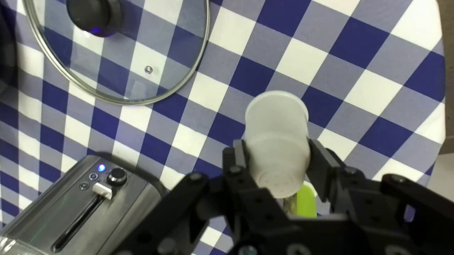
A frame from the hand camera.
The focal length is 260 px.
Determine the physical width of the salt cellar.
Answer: Somewhere near 0.037 m.
